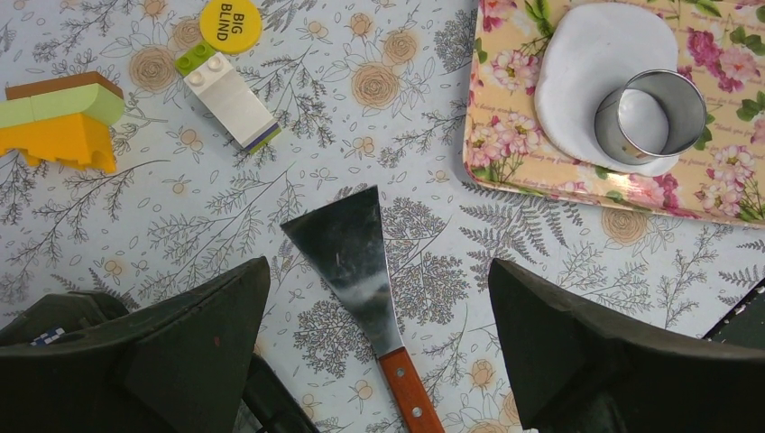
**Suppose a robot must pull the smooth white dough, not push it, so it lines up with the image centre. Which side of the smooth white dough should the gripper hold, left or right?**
left

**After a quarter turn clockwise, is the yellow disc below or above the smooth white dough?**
above

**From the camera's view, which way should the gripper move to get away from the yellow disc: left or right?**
right

